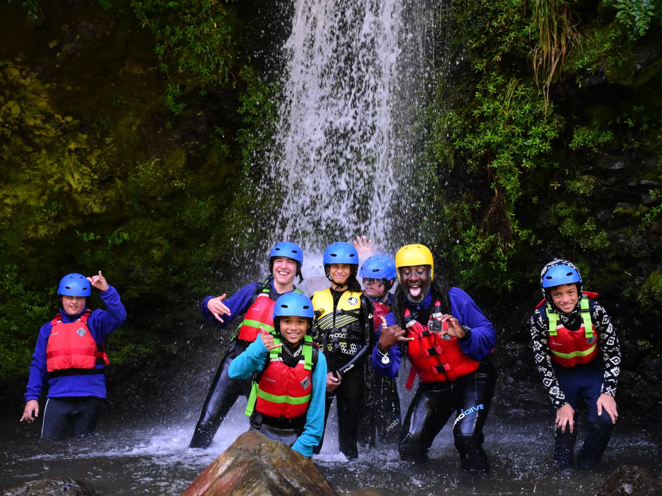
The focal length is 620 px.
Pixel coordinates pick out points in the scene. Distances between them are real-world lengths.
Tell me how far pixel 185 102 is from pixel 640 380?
6.49 metres

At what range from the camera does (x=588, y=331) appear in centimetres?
504

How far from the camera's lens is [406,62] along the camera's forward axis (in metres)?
8.38

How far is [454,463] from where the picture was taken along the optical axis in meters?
5.44

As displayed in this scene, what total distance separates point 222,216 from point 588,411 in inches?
211

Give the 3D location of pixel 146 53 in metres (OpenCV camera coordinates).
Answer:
(-2.45, -2.57, 8.21)

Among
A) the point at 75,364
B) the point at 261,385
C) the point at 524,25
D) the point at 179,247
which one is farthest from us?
the point at 179,247

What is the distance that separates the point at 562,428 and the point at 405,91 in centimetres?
495

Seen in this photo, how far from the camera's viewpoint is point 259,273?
27.7ft

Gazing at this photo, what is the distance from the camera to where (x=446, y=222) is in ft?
25.3

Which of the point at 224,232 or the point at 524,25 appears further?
the point at 224,232

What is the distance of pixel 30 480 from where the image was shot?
472 centimetres

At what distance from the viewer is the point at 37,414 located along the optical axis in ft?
18.7

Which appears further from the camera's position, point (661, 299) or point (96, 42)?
point (96, 42)

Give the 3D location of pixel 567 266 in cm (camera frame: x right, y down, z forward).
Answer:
(197, 16, 514)

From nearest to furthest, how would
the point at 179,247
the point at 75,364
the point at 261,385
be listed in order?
1. the point at 261,385
2. the point at 75,364
3. the point at 179,247

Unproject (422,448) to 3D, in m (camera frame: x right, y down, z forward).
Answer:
(0.78, 1.72, 5.29)

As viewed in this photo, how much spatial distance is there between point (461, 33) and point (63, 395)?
614 centimetres

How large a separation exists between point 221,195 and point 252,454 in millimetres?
5466

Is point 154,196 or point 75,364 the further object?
point 154,196

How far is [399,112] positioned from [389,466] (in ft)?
15.9

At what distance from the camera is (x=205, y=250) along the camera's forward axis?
27.8 feet

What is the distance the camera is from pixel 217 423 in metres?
5.70
